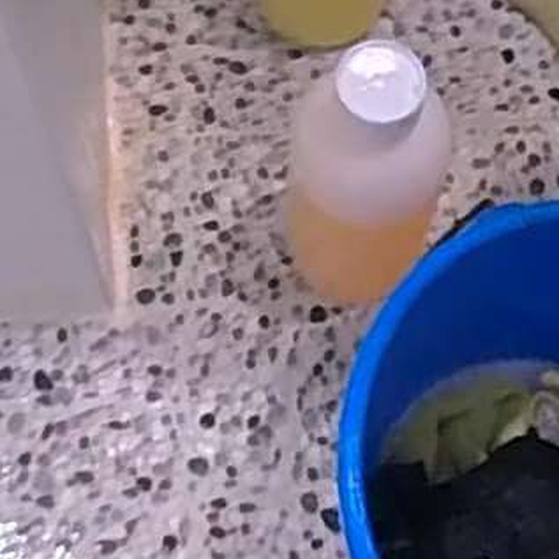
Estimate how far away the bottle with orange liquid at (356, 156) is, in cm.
70.3
